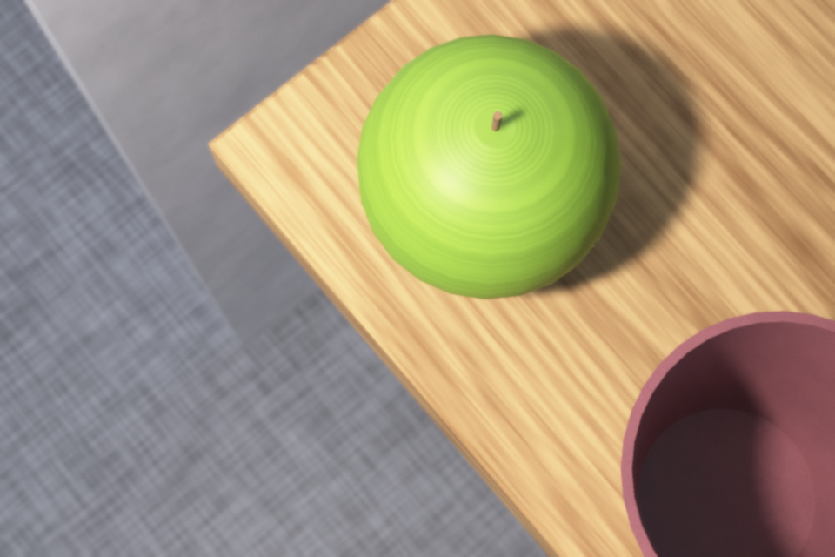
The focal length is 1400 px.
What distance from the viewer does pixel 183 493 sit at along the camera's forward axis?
1.260 meters

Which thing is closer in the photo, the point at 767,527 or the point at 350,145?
the point at 767,527

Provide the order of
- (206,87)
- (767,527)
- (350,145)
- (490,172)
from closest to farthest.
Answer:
(490,172)
(767,527)
(350,145)
(206,87)

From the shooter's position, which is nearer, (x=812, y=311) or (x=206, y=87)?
(x=812, y=311)

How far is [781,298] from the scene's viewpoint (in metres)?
0.466

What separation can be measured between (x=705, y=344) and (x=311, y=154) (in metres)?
0.158

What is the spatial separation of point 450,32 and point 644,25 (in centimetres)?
6.8

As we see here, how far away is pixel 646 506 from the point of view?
44.6 centimetres

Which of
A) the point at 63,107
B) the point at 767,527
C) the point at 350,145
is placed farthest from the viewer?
the point at 63,107

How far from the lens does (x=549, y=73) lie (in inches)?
16.17

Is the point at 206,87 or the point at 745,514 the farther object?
the point at 206,87

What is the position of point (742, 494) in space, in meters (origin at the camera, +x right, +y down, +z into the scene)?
(0.103, 0.069, 0.447)

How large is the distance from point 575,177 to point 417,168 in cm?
4.6

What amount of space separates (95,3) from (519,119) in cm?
26.2

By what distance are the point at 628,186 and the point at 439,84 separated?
0.097 metres

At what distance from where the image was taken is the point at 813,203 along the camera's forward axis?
474 mm

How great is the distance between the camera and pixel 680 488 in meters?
0.447

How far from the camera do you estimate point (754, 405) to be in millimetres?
446

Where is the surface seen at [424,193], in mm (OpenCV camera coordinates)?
(2, -24, 403)

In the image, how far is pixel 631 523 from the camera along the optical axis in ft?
1.218

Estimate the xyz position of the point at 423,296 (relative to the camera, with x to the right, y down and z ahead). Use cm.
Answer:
(0.2, 0.6, 46.5)

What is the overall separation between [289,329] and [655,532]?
0.874 m

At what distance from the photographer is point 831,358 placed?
39.7cm
